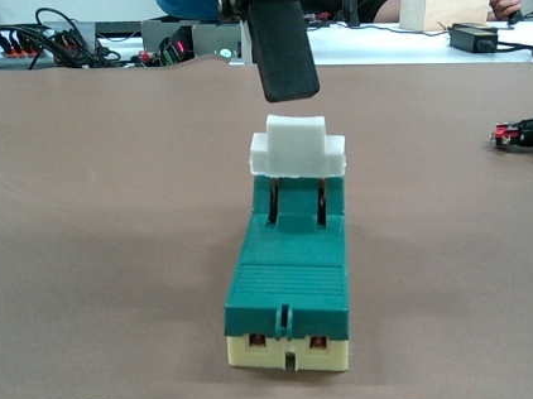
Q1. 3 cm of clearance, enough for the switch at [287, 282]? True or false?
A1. False.

